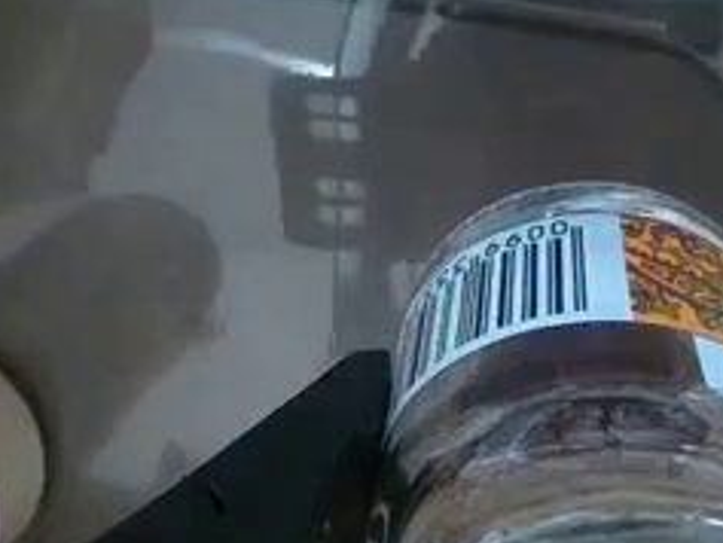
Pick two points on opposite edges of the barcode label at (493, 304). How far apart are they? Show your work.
Actual size ≈ 2.4 cm
Opposite edges: (398, 344), (621, 252)
Size in the image = √((621 − 398)² + (344 − 252)²) = 241 px
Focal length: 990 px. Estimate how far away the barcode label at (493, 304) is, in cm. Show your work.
Distance from the camera = focal length × actual size / size in the image = 990 × 2.4 / 241 = 9.9 cm
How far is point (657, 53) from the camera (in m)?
0.155
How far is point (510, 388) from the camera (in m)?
0.082
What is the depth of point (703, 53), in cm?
15.4
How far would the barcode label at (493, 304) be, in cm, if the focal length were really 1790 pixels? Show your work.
Distance from the camera = focal length × actual size / size in the image = 1790 × 2.4 / 241 = 17.8 cm
